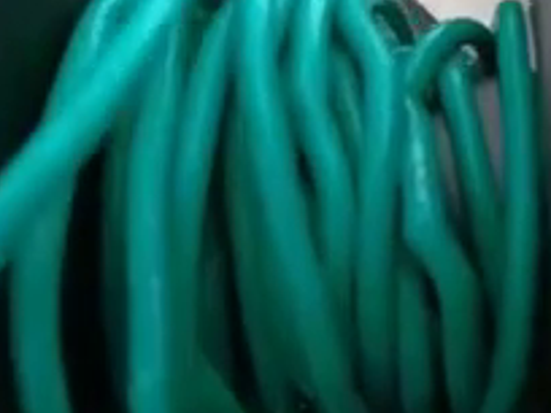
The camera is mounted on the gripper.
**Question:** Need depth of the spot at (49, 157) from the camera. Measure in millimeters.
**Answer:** 75mm or so.

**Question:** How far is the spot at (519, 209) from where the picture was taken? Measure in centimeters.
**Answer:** Around 7.7cm.

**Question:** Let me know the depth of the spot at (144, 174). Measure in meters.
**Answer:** It's about 0.078m away.

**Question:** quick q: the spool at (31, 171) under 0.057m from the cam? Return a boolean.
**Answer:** False

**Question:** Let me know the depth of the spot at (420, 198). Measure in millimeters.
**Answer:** The depth is 79mm.

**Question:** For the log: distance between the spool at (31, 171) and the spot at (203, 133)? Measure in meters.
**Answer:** ~0.014m

